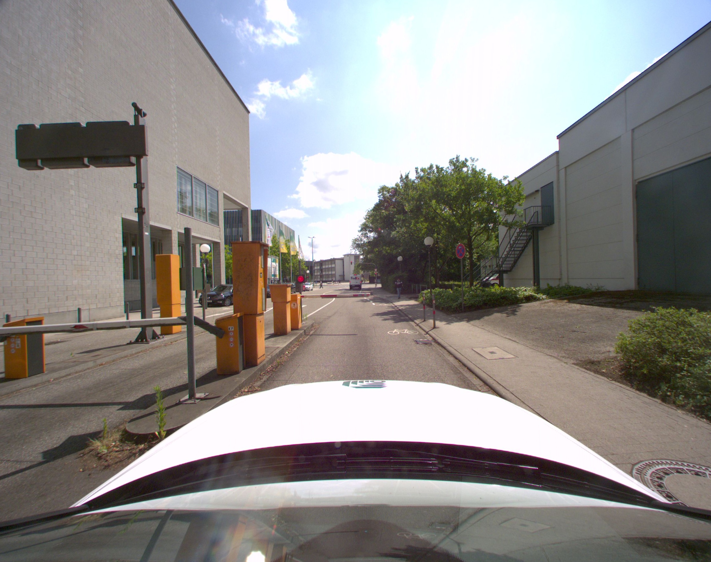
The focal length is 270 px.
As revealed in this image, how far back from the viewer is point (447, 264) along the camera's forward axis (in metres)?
31.2

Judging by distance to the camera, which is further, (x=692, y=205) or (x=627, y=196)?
(x=627, y=196)

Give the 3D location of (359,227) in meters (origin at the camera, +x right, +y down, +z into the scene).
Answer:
(-0.21, -10.39, 53.78)

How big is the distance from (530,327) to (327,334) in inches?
214

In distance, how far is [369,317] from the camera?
1108cm

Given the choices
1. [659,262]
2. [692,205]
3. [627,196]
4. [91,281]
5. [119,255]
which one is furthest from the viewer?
[119,255]

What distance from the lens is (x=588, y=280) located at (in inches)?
497

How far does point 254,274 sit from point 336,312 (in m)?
8.70

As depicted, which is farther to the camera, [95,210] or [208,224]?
[208,224]

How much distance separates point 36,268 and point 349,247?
140ft

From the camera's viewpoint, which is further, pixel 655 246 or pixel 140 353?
pixel 655 246

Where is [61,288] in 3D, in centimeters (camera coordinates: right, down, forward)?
(-1153, 35, 1024)

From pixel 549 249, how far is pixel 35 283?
22.9 m

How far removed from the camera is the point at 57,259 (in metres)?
10.1

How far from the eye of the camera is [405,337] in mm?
7135

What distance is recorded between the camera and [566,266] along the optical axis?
13.8 meters

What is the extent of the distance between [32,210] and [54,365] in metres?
8.66

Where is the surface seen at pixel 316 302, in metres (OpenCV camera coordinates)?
(-3.27, 1.68, 19.94)

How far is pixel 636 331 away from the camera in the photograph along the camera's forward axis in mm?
3781

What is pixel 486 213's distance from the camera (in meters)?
11.6

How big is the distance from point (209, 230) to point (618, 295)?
77.5 feet

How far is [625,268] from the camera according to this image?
10.7 metres

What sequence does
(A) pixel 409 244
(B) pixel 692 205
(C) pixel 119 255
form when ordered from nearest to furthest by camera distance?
(B) pixel 692 205
(C) pixel 119 255
(A) pixel 409 244
